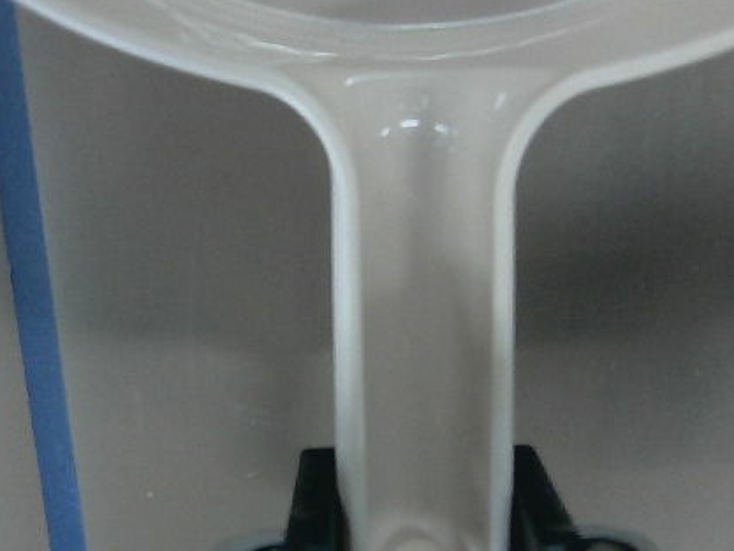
How far away does the spot at (500, 53) sit from the point where this was shot in m? Return JSON.
=> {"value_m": 0.169}
camera to the spot at (125, 257) distance pls
(Unit: m) Return JSON.
=> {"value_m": 0.207}
At what distance from the camera does the spot at (212, 206) appear in m? Return JSON.
=> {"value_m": 0.204}
How far from the camera would you say the spot at (479, 381) is in m? Return JSON.
=> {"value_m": 0.147}
From this vantage point, how far off is the spot at (606, 6) in m? Return JSON.
=> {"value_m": 0.180}
Estimate the distance between the camera and the spot at (125, 470). (Unit: m) Return JSON.
=> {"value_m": 0.221}
Could you check if the spot at (623, 277) is closer to the camera than 0.4 m? Return JSON.
=> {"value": true}
dist the spot at (606, 6) to the spot at (500, 53) in m? Return JSON.
=> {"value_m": 0.031}
